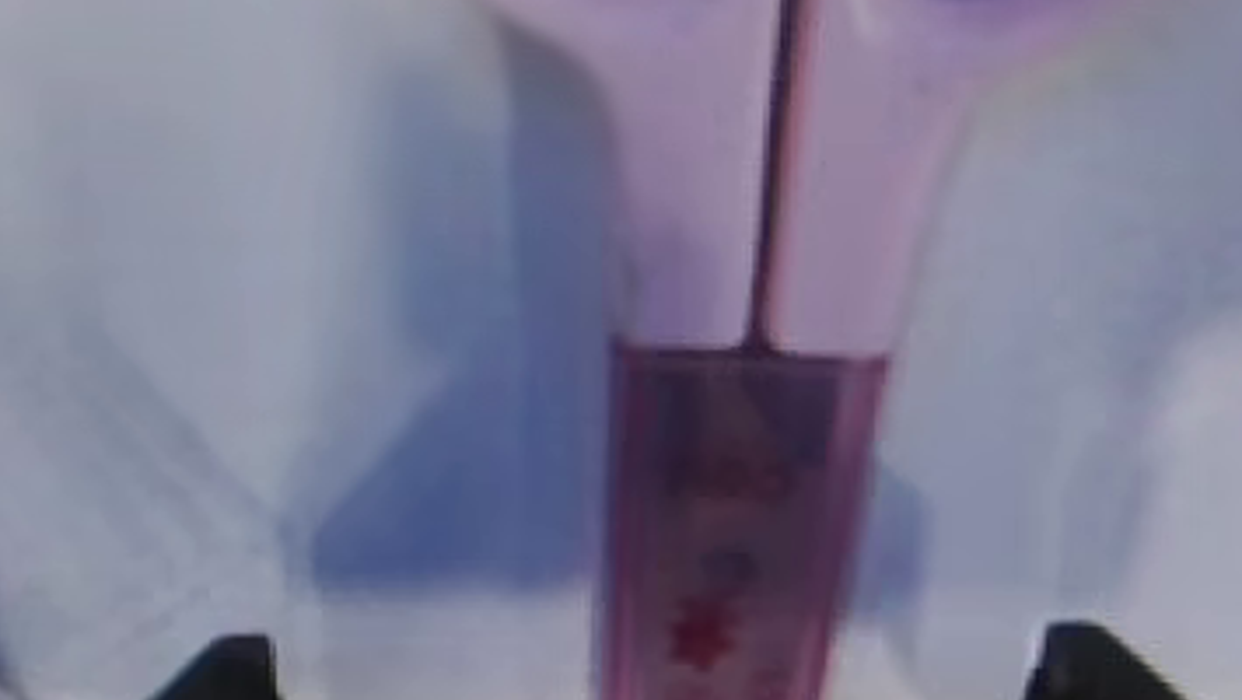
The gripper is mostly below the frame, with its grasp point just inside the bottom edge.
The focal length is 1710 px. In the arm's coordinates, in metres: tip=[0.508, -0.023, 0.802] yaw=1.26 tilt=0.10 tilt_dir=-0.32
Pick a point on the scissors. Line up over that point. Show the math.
Scissors: at (792, 68)
Going straight down, the gripper lands at: (649, 666)
Offset right in the picture ≈ 0.010 m
Offset up in the picture ≈ 0.042 m
Picture right, in the arm's axes = (cos(yaw), sin(yaw)) = (cos(1.26), sin(1.26)) = (0.306, 0.952)
Picture up, in the arm's axes = (-sin(yaw), cos(yaw)) = (-0.952, 0.306)
Move = offset right × picture right + offset up × picture up = 0.010 × (0.306, 0.952) + 0.042 × (-0.952, 0.306) = (-0.037, 0.022) m
Target = tip + move = (0.508, -0.023) + (-0.037, 0.022) = (0.471, -0.001) m
Distance to move = √((-0.037)² + 0.022²) = 0.043 m
Lined up before the move (within 0.02 m)? 0.043 ≥ 0.02, so no
